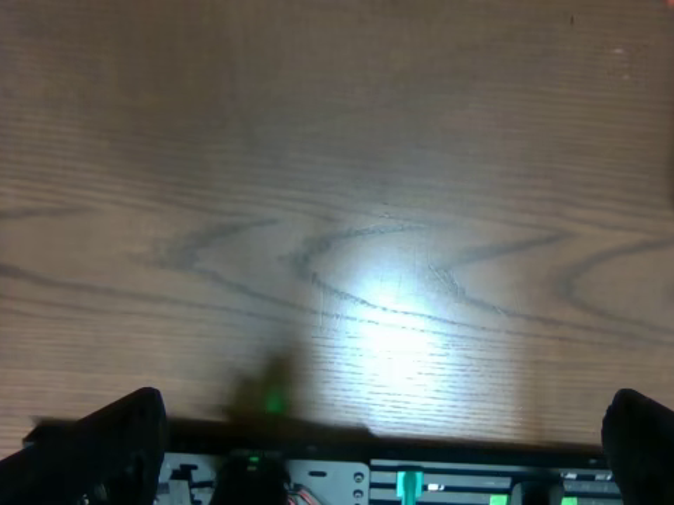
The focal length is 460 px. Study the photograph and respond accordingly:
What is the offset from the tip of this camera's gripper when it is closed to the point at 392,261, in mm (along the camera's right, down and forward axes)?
(35, -27, 254)

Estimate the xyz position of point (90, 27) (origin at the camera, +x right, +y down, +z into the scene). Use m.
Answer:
(-0.160, -0.147, 0.312)

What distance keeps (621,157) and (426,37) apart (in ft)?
0.54

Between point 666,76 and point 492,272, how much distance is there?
180mm

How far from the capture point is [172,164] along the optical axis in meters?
0.34

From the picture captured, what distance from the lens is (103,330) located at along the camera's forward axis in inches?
15.37

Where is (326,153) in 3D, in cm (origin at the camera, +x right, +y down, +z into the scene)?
(-0.7, -7.0, 32.6)

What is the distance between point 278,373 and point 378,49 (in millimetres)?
265

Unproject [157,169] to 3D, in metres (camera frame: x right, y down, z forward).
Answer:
(-0.127, -0.060, 0.340)

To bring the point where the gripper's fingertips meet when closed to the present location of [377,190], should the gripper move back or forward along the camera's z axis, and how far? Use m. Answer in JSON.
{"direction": "forward", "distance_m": 0.237}

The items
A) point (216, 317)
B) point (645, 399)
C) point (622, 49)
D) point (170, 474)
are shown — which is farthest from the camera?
point (170, 474)

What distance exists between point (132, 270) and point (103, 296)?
3.6cm

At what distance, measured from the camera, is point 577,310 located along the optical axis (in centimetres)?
35.0

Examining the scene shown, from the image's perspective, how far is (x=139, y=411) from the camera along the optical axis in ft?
0.30

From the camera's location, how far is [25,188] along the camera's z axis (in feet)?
1.16

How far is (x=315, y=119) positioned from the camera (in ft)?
1.05

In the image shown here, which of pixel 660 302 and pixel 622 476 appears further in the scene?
pixel 660 302

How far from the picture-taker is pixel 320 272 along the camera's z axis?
1.172 feet

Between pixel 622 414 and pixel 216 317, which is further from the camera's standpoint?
pixel 216 317

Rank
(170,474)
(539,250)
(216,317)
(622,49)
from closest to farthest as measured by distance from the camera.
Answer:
(622,49) → (539,250) → (216,317) → (170,474)

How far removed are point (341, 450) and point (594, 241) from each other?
0.28m

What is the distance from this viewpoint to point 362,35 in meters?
0.30

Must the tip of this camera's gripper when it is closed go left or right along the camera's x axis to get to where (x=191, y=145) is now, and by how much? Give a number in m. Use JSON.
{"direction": "left", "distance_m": 0.110}

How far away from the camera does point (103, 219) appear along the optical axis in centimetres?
35.7

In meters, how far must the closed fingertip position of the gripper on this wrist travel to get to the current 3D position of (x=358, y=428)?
0.33

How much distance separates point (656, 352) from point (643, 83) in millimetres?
219

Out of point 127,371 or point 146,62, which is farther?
point 127,371
